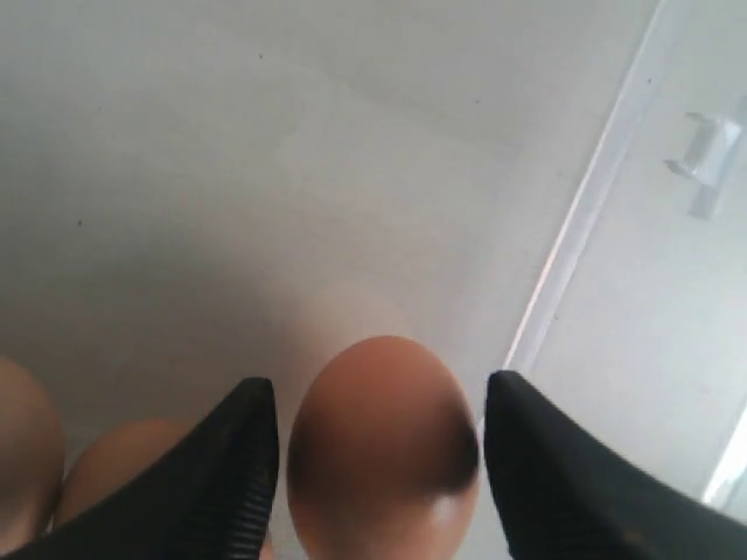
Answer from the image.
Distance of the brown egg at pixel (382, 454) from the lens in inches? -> Around 4.2 inches.
